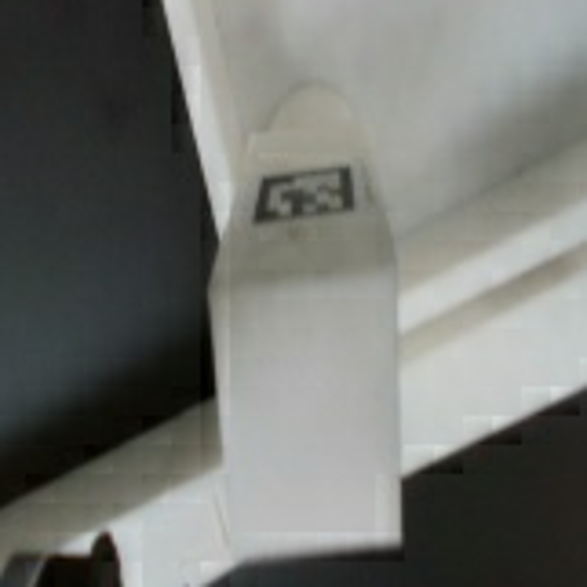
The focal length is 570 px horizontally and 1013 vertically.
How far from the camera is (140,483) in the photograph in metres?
0.188

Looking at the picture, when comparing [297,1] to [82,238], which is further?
[82,238]

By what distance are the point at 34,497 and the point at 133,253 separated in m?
0.064

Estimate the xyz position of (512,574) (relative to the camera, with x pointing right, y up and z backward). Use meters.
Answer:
(0.083, -0.060, -0.214)

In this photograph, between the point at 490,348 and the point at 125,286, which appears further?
the point at 125,286

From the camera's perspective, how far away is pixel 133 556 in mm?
183

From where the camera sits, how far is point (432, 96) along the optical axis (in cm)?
17.7

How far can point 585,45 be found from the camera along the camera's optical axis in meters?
0.171

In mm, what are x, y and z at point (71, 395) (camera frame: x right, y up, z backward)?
(-78, -20, -207)

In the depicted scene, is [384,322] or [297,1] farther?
[297,1]

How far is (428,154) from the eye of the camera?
180mm

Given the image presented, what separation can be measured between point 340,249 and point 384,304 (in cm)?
1.1

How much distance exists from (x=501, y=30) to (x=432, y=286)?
49 mm

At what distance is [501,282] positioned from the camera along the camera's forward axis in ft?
0.547

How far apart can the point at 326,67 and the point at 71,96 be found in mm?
80

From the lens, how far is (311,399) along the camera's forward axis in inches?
3.83

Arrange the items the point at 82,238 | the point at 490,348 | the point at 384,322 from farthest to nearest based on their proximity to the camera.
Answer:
1. the point at 82,238
2. the point at 490,348
3. the point at 384,322

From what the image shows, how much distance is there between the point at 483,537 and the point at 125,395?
13.3 cm

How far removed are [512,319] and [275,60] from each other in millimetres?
83

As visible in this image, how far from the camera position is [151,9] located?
17.7 centimetres

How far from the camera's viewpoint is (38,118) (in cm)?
18.6

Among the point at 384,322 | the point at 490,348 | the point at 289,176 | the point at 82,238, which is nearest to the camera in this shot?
the point at 384,322

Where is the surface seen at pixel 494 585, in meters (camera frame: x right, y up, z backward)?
(0.076, -0.062, -0.216)
